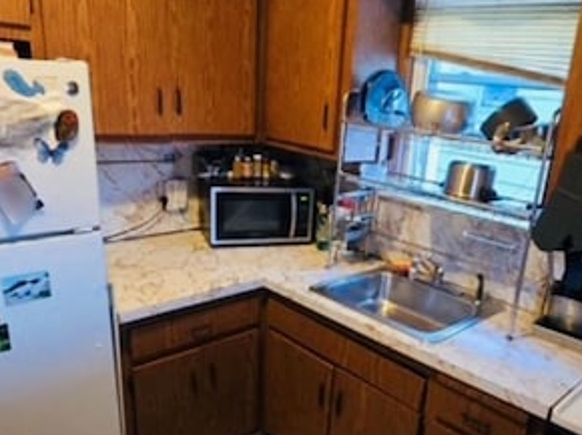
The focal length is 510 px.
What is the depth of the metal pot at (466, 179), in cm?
187.5
